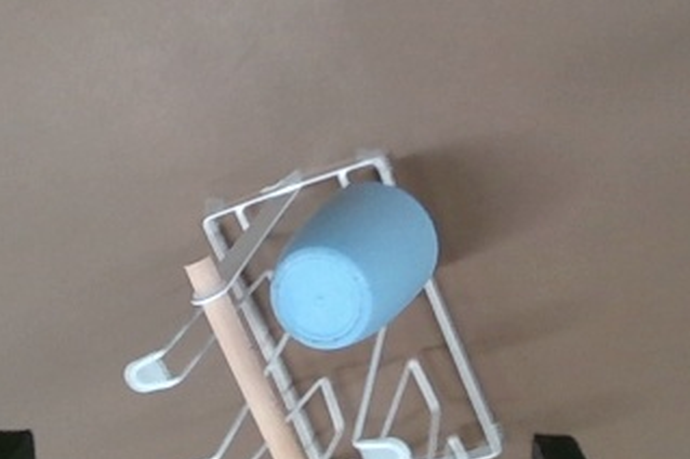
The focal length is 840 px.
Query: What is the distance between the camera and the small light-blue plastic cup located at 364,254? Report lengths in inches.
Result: Depth: 16.1 inches.
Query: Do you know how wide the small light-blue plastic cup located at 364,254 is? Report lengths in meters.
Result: It measures about 0.066 meters.
